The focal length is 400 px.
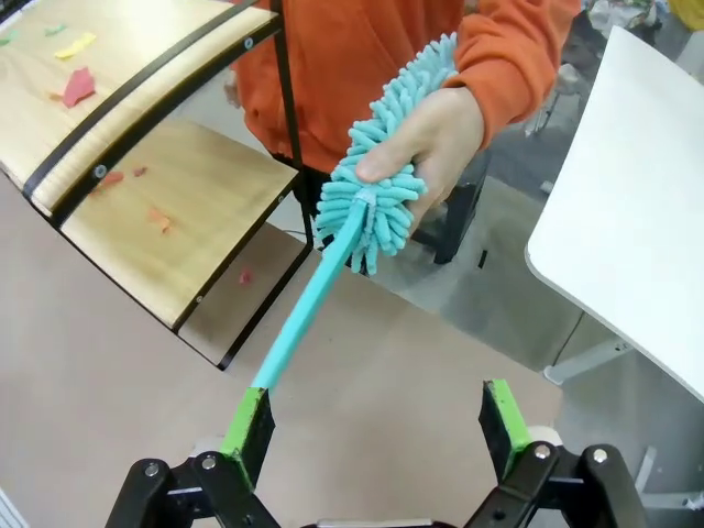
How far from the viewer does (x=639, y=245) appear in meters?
0.576

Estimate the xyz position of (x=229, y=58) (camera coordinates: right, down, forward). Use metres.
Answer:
(-0.077, -0.137, 0.220)

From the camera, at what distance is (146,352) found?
47.4cm

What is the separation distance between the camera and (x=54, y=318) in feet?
1.597

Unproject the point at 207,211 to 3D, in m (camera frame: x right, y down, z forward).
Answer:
(-0.143, -0.062, 0.376)

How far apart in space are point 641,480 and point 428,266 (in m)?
1.283

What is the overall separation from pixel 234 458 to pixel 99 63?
279 millimetres

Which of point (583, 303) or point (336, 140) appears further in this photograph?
point (336, 140)

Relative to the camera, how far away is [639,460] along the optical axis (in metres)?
1.193

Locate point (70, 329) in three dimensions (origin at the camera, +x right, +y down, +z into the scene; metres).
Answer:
(-0.412, 0.081, 0.481)

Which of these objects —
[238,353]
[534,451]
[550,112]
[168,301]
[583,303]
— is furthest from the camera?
[550,112]

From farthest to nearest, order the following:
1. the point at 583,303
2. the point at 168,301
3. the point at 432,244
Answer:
the point at 432,244 > the point at 583,303 > the point at 168,301

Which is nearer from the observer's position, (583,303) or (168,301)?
(168,301)

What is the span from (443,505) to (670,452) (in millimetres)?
1582

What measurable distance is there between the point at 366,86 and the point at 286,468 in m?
0.533

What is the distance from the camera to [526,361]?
1368 mm

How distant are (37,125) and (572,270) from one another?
26.01 inches

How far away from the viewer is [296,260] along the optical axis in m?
0.531

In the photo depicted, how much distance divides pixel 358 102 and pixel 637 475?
5.500 feet

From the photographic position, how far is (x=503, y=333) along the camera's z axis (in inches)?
55.69

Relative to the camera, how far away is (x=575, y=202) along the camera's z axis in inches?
23.85

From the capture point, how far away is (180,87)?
7.85 inches

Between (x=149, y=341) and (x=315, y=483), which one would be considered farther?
(x=149, y=341)
